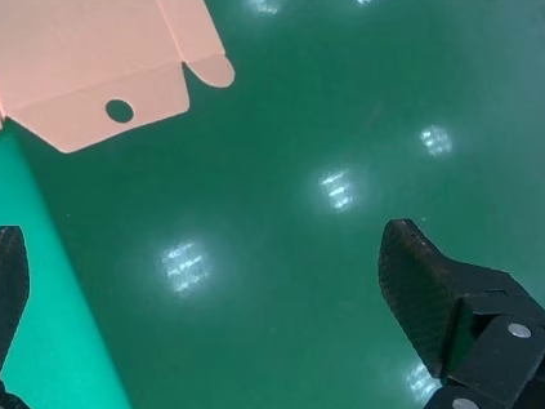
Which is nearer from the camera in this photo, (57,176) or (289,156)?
(57,176)

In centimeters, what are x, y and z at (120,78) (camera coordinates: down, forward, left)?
(-10.6, 45.6, 12.7)

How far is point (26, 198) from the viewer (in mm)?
429

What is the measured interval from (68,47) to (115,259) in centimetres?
17.9

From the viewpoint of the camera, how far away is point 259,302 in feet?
1.828

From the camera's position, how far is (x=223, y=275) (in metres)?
0.532

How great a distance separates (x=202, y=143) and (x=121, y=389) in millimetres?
233

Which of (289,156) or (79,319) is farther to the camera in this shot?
(289,156)

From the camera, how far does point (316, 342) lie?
0.599 meters

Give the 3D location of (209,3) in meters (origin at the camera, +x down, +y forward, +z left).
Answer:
(-0.199, 0.554, 0.063)

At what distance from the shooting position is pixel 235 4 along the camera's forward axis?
0.573m

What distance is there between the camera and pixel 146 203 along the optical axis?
19.20 inches

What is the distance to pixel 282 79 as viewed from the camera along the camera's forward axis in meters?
0.601

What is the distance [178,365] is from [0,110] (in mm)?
262

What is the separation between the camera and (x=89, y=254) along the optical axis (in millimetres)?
450

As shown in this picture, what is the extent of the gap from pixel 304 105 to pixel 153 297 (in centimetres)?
26.6

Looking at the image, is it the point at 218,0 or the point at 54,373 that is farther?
the point at 218,0

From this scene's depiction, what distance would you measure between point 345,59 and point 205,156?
0.222 m

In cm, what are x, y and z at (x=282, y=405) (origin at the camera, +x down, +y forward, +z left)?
(19.7, 55.8, -0.9)

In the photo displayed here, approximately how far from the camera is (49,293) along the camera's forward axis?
1.381ft

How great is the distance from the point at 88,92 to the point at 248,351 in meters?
0.282
